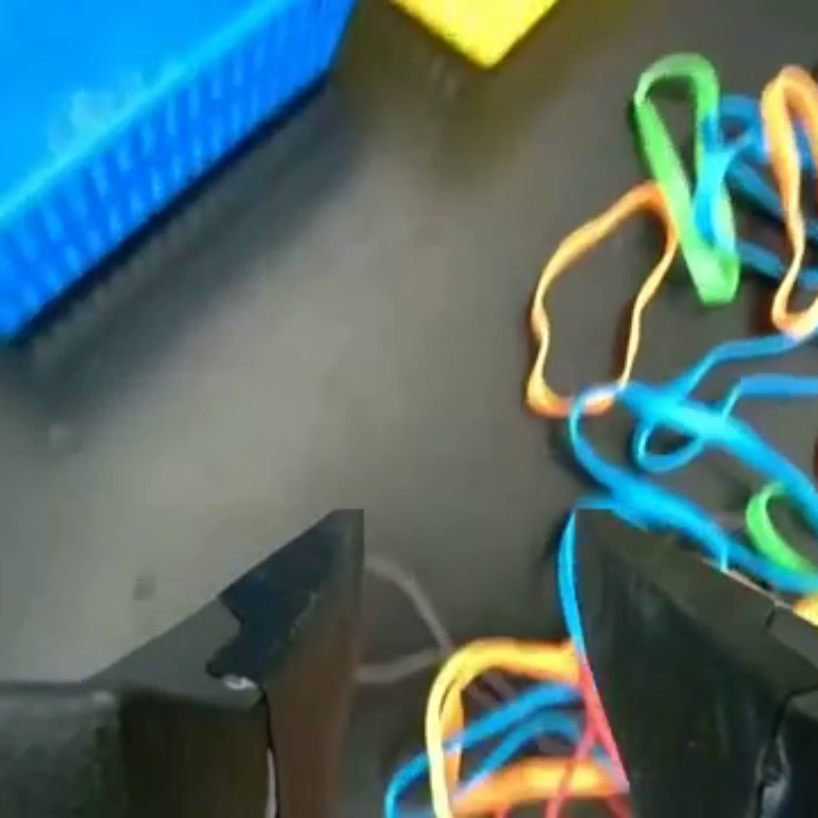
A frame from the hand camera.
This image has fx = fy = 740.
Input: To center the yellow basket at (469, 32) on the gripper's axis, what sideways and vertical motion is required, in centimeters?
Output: Shift 1.5 cm to the right and 8.8 cm up.
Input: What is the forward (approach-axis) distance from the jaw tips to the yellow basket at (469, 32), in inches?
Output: 5.7 in.
